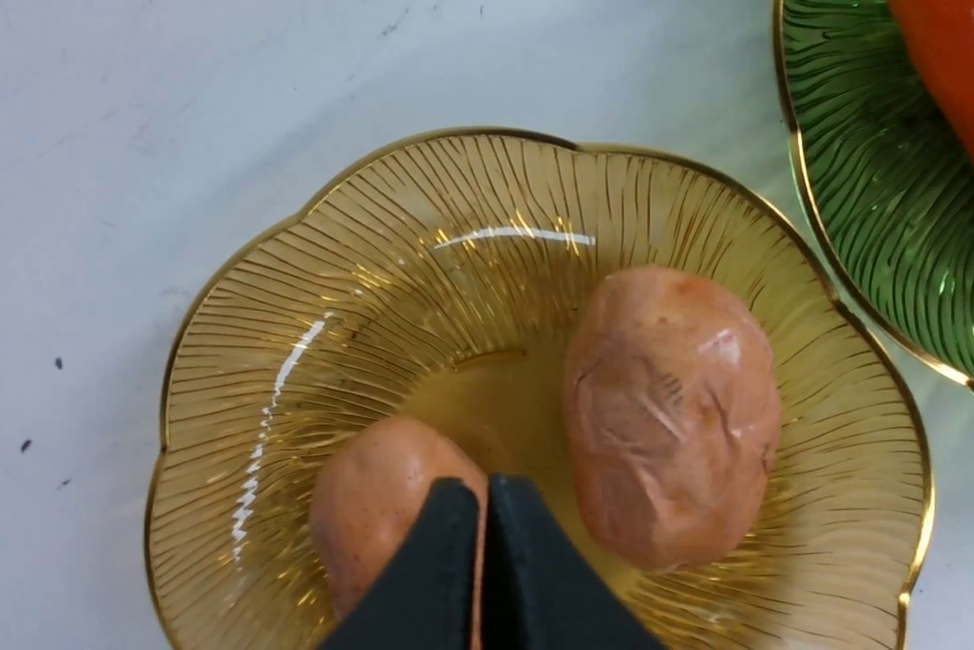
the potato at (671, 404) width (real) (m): 0.059
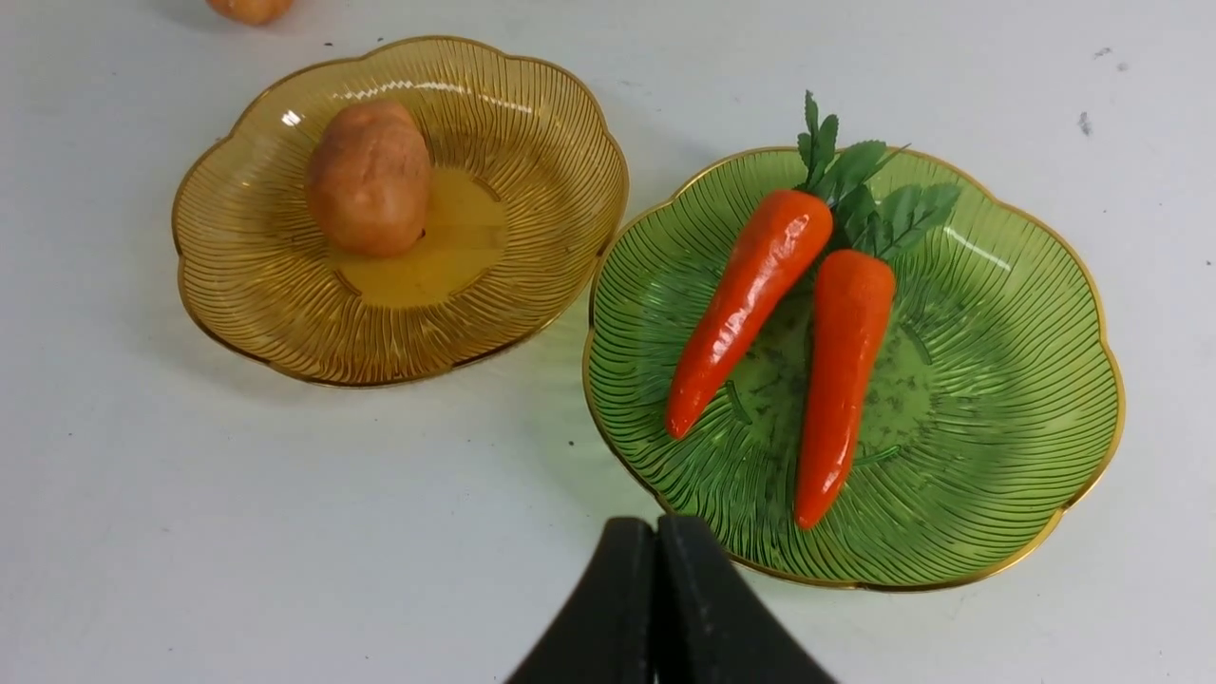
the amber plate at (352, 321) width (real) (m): 0.256
